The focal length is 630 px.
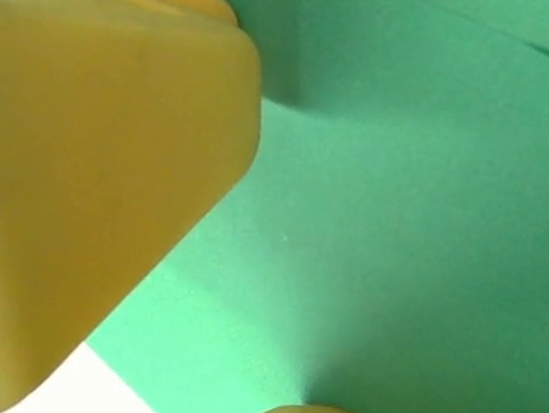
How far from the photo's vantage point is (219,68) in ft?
0.20

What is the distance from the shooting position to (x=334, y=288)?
0.08 metres

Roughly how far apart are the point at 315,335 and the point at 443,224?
0.091ft

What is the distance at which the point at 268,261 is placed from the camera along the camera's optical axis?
0.09 metres

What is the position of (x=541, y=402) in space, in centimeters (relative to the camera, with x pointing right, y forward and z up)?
(2.8, 6.4, -2.0)

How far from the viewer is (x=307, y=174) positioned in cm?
7.8

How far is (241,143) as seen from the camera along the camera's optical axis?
6.8 centimetres

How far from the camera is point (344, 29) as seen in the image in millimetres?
67

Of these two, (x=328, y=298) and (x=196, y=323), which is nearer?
(x=328, y=298)

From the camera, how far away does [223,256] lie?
95 millimetres

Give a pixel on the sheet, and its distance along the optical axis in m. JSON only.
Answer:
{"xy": [466, 225], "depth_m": 0.064}

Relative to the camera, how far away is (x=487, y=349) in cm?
6.7

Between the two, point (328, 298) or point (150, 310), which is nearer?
point (328, 298)

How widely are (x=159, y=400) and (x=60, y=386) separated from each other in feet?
0.18

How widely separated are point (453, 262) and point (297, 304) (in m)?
0.03

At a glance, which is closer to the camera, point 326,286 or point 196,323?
point 326,286

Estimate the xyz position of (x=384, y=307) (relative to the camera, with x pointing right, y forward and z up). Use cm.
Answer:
(1.3, 7.5, -1.2)
